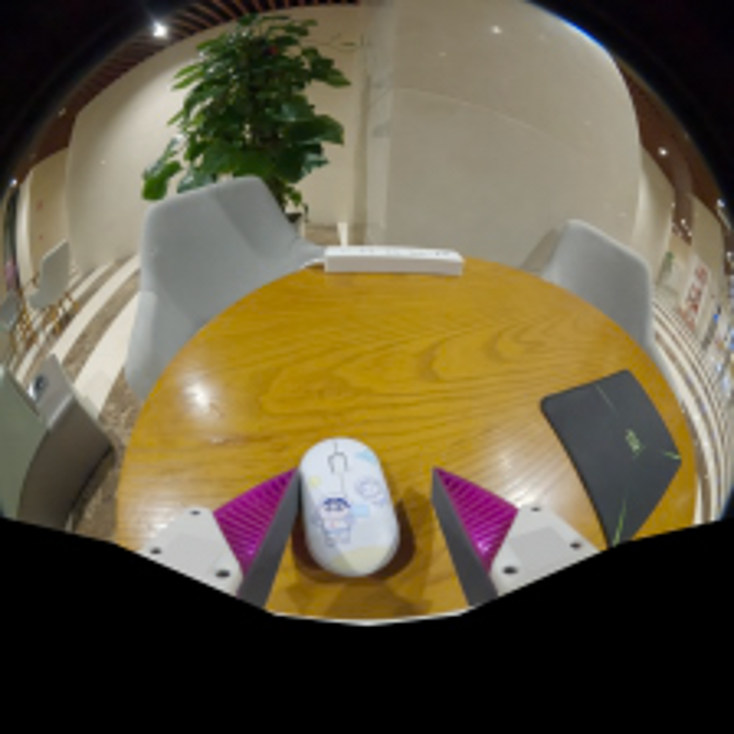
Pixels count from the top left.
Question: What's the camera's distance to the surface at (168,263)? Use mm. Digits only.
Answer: 701

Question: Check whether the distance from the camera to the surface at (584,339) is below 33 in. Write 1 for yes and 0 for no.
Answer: 1

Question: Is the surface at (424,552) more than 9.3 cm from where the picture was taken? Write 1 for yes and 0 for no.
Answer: 1

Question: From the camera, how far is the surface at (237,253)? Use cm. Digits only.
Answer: 86

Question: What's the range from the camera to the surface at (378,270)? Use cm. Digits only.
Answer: 45

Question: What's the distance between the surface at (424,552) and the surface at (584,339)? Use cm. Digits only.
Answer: 41

